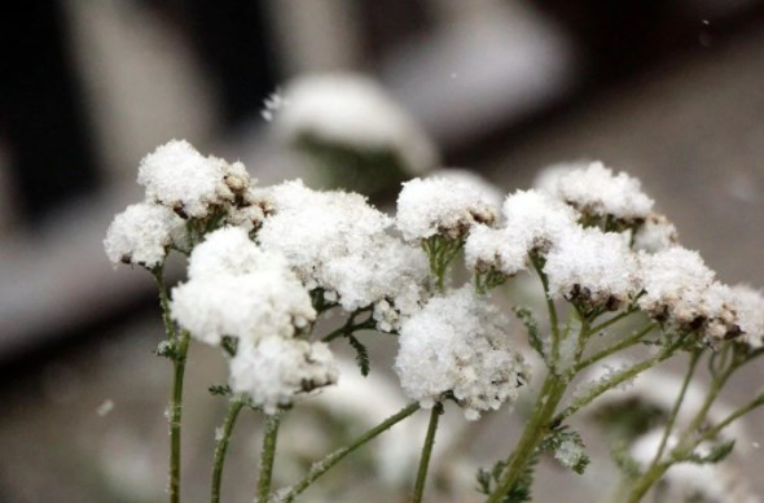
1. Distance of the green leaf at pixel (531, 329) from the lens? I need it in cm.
33.2 cm
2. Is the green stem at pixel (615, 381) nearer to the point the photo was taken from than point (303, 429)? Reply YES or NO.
YES
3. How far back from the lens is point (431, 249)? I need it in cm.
32.9 cm
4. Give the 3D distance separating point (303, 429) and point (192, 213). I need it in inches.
7.1 in
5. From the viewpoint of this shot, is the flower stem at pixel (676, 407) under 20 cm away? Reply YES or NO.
NO
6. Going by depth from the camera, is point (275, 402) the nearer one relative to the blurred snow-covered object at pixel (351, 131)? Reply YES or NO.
YES
